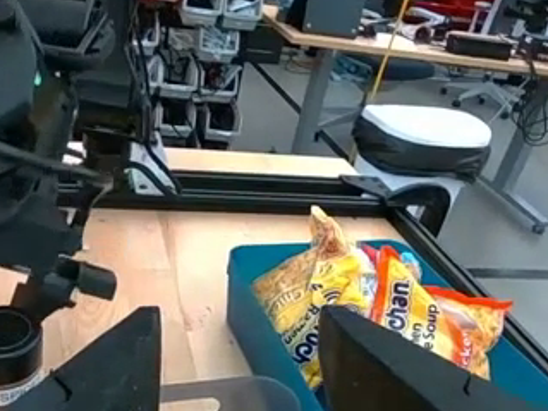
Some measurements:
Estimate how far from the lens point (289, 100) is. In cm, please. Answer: About 395.2cm.
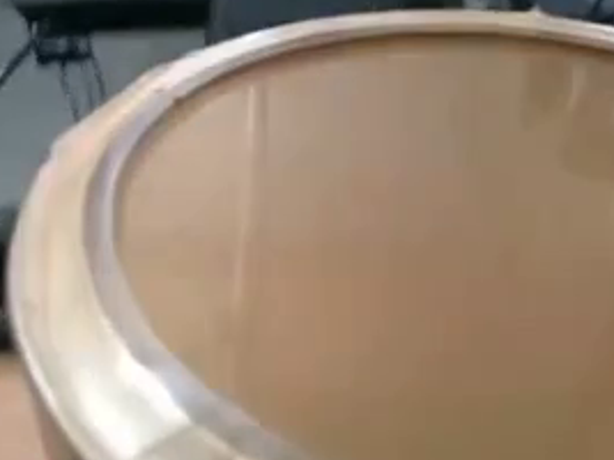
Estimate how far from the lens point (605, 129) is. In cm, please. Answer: About 11.1cm.
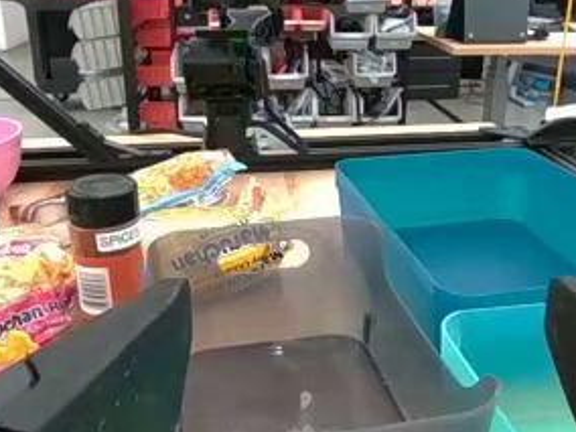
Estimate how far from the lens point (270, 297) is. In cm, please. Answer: About 41.8cm.
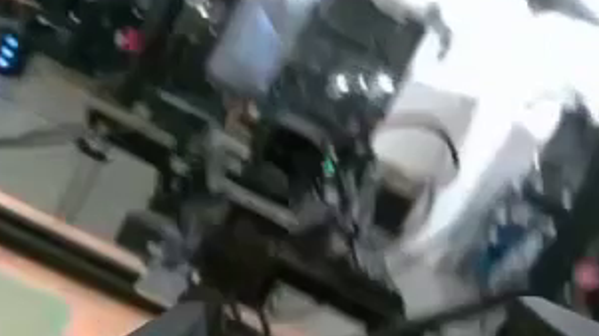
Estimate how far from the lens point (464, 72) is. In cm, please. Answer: About 418.5cm.
